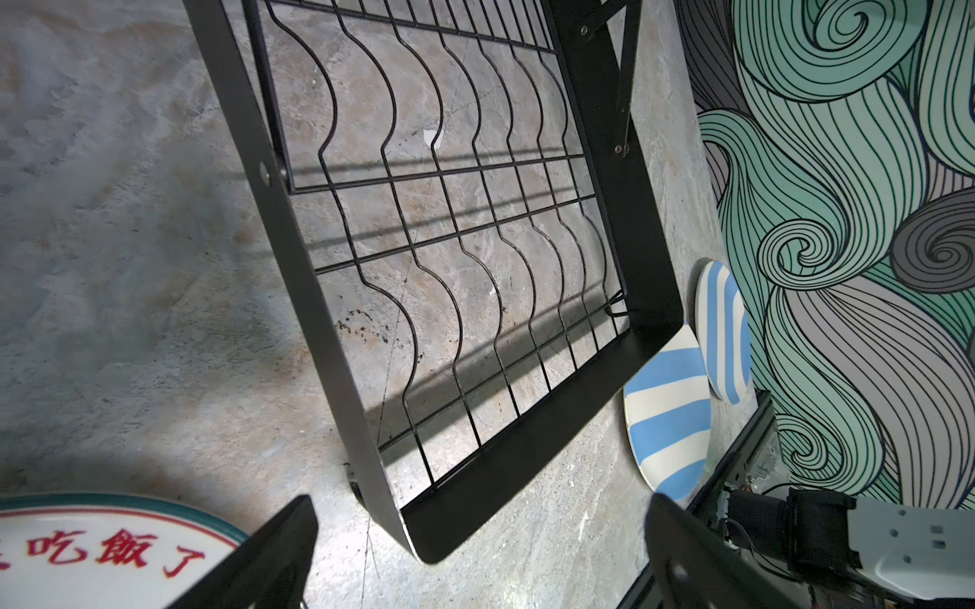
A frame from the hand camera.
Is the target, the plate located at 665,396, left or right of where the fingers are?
right
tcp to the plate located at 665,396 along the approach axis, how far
239 mm
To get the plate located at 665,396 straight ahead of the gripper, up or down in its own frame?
down
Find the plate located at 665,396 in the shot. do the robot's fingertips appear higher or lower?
lower
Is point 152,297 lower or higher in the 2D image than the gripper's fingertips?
higher
